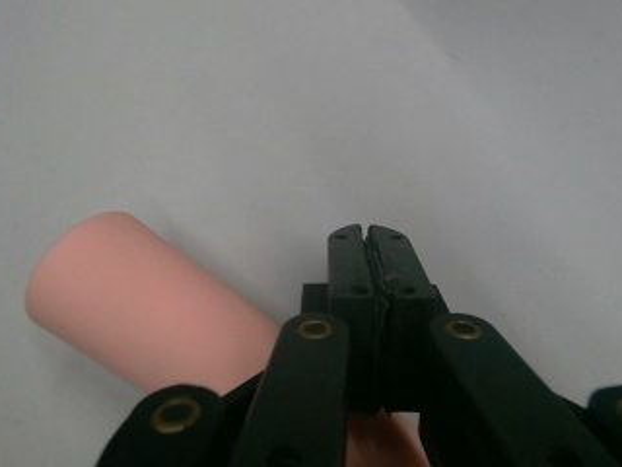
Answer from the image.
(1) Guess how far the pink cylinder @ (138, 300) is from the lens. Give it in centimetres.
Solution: Approximately 9.6 centimetres.
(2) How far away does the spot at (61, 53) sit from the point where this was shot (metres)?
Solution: Maybe 0.141 metres.
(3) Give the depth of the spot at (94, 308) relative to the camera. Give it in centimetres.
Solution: It's 9.5 centimetres away.
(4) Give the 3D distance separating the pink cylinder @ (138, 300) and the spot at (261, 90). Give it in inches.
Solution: I'd say 3.1 inches.
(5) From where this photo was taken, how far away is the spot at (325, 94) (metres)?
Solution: Somewhere near 0.140 metres.
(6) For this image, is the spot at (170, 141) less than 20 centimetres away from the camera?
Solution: yes
